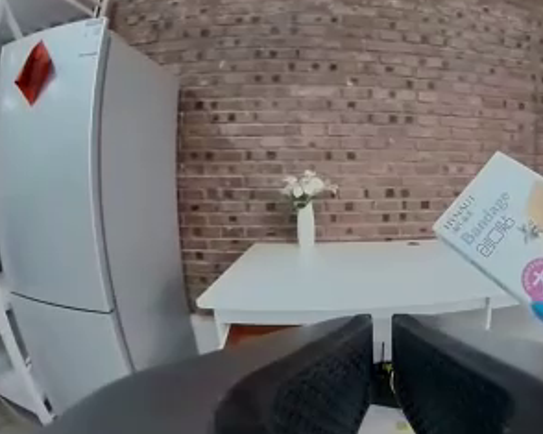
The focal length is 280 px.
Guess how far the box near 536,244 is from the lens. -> 122 millimeters
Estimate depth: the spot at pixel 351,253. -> 1076 millimeters
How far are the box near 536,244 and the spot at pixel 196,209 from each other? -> 1321 millimeters
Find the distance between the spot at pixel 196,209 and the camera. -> 1341 millimeters
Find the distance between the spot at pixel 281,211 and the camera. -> 1263 millimeters
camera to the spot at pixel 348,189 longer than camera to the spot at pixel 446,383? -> yep
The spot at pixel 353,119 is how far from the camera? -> 1128 millimeters
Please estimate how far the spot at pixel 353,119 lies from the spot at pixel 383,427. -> 1357 millimeters
